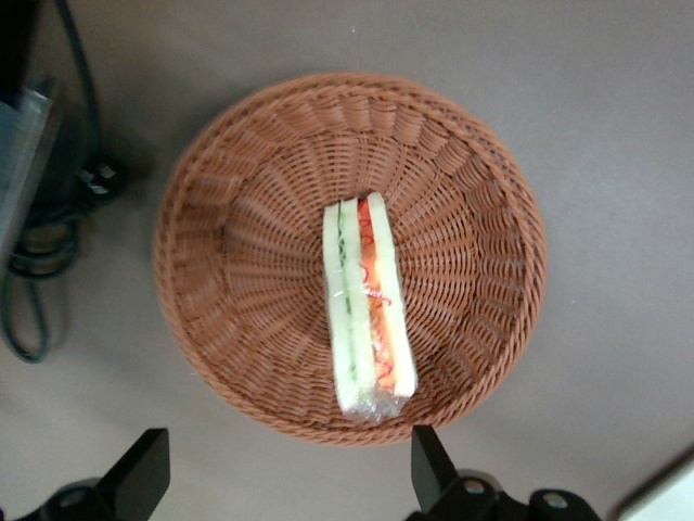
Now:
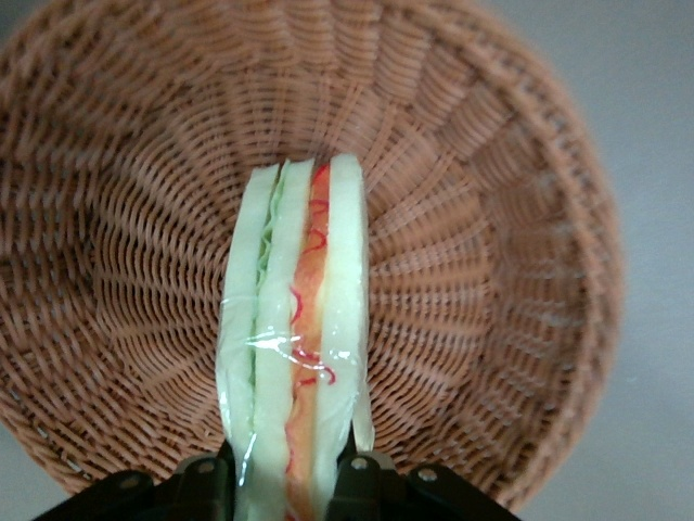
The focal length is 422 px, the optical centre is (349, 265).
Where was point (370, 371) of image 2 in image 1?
[405, 310]
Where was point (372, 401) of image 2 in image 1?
[408, 330]
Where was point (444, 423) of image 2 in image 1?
[454, 341]
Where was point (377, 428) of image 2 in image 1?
[413, 348]
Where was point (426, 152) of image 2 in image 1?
[428, 172]
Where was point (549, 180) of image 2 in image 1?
[497, 185]
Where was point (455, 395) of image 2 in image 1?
[460, 322]
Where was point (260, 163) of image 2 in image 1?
[330, 189]
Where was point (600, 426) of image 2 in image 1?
[557, 334]
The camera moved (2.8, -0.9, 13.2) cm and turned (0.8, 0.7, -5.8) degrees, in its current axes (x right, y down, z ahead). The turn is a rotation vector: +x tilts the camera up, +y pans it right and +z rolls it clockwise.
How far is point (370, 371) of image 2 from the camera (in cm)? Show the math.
In image 1: (405, 310)
Lens distortion: small
Corrected for the turn = (405, 310) rotated by (-0.8, -0.7, 5.8) degrees = (395, 321)
Disparity in y = 321 - 371 = -50 px
Pixels from centre = 321 - 265 = 56 px
Depth = (focal length * move down - pixels from centre * move ahead) / disparity = (422 * (-0.9) - 56 * 13.2) / (-50) = (-379.8 - 739.2) / (-50) = -1119 / (-50) = 22.4 cm
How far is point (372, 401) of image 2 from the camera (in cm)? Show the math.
In image 1: (408, 330)
Lens distortion: small
Corrected for the turn = (408, 330) rotated by (-0.8, -0.7, 5.8) degrees = (396, 341)
Disparity in y = 341 - 401 = -60 px
Pixels from centre = 341 - 265 = 76 px
Depth = (focal length * move down - pixels from centre * move ahead) / disparity = (422 * (-0.9) - 76 * 13.2) / (-60) = (-379.8 - 1003.2) / (-60) = -1383 / (-60) = 23.1 cm
